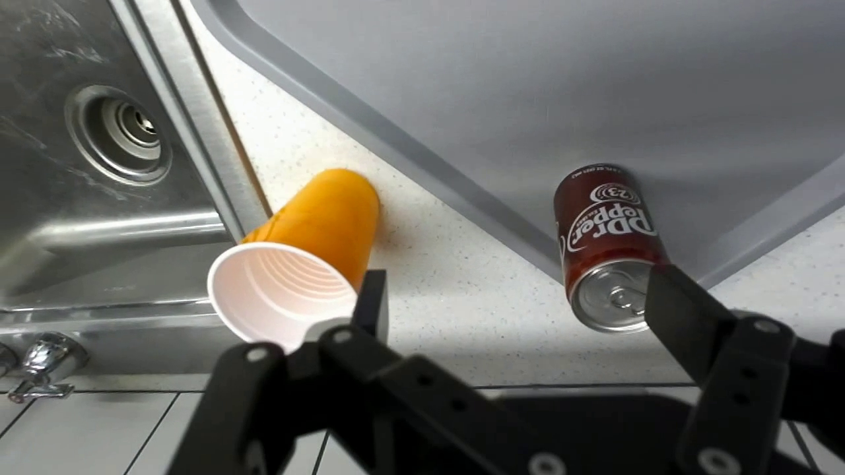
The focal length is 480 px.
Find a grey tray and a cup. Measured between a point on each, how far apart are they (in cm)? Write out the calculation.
Grey tray: pixel (497, 93), depth ~ 30.6 cm
Cup: pixel (286, 279), depth ~ 32.6 cm
Gap across the image ~ 18.4 cm
Depth gap = 32.6 - 30.6 = 2.0 cm
Straight-line distance = sqrt(gap across the image**2 + depth gap**2) = sqrt(18.4**2 + 2.0**2) = 18.5 cm
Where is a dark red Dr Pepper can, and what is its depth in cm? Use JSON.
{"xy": [608, 239], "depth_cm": 25.5}
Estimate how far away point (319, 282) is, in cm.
33.4
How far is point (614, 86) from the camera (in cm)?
29.4
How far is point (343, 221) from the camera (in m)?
0.30
